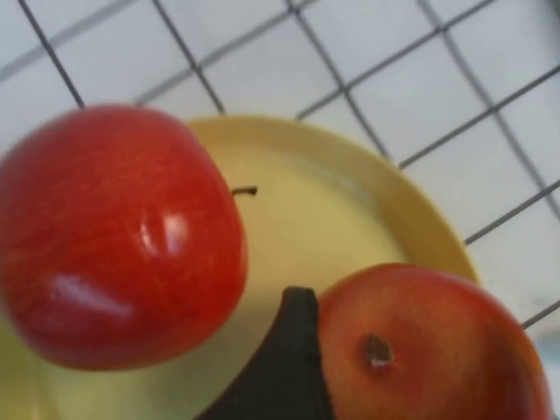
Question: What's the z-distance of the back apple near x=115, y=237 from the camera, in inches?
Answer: 5.0

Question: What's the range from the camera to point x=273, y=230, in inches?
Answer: 8.8

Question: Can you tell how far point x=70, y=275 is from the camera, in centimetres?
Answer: 12.5

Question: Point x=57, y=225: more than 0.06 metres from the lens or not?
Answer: Yes

